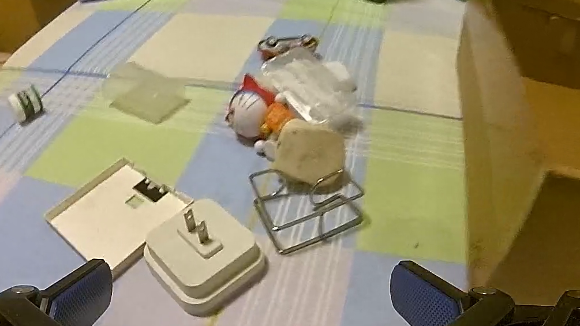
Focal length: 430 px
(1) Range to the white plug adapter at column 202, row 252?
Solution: About 25.3 centimeters
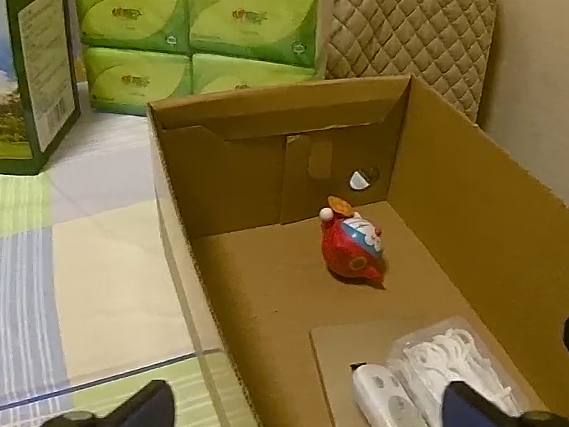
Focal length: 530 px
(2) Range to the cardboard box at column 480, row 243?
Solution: About 37.4 centimeters
